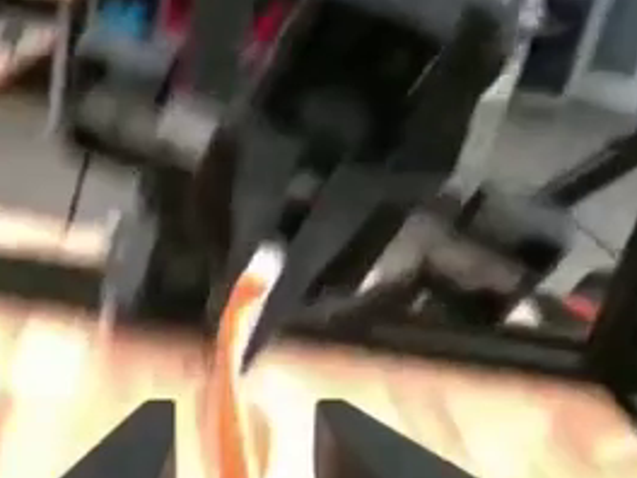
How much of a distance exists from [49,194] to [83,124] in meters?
2.830

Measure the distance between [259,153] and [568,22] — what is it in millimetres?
5165

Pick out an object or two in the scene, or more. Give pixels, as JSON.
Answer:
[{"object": "sachet", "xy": [240, 385]}]

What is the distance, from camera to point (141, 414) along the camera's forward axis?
95mm

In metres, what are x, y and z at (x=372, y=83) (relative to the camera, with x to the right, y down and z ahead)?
(0.016, -0.051, 0.272)

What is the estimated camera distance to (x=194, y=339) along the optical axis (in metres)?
0.605

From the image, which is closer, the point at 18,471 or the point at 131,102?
the point at 131,102

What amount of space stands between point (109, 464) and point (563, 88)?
17.689ft

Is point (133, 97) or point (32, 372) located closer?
point (133, 97)

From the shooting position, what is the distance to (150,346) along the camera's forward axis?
578 mm

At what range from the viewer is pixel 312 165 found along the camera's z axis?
272 mm

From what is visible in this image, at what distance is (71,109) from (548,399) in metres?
0.488

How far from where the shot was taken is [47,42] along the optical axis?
7.184 feet

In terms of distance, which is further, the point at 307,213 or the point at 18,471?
the point at 18,471

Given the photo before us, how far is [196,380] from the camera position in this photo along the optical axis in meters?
0.548

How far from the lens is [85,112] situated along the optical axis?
0.905 ft

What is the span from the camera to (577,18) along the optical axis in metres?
5.055

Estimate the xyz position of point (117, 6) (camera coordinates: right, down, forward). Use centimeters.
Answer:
(-95.7, -110.0, 367.3)
